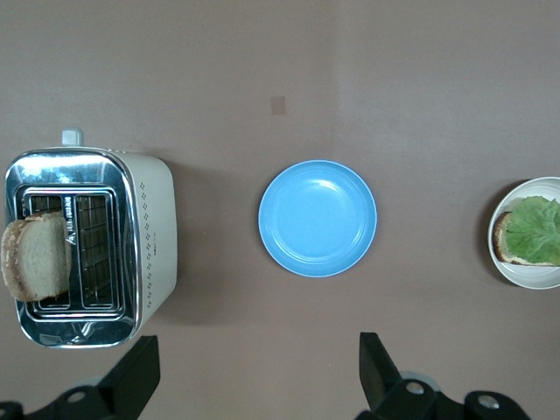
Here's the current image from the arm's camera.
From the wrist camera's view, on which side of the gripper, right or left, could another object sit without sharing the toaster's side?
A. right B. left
A
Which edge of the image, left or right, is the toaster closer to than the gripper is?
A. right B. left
B
